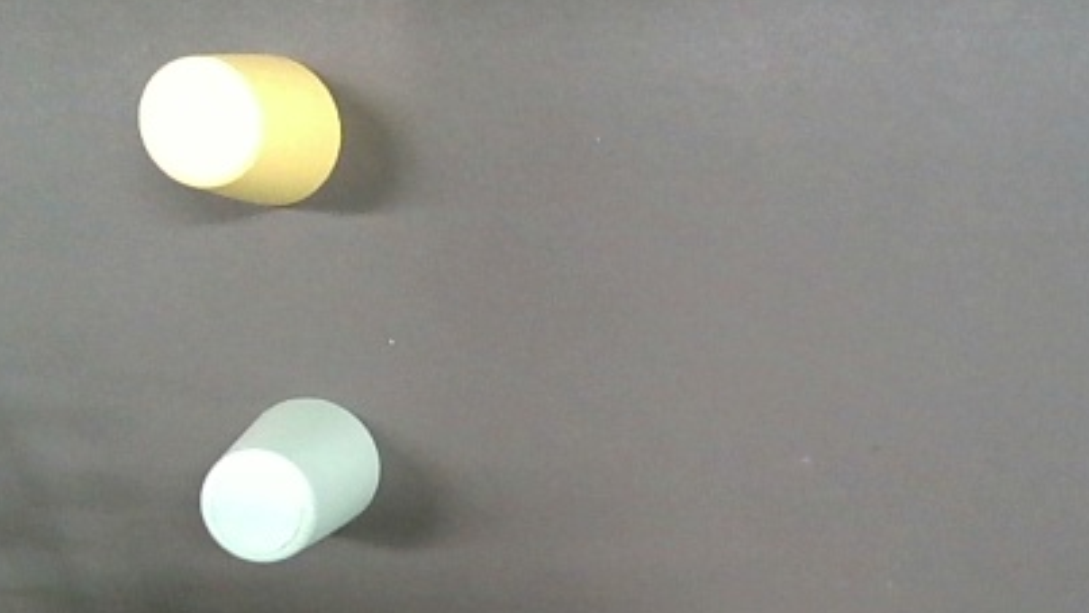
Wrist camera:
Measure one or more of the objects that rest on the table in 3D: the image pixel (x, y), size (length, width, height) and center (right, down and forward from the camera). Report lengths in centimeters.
yellow cup: [249, 128]; [6.9, 6.6, 8.3]; [-14.0, -8.2, 51.9] cm

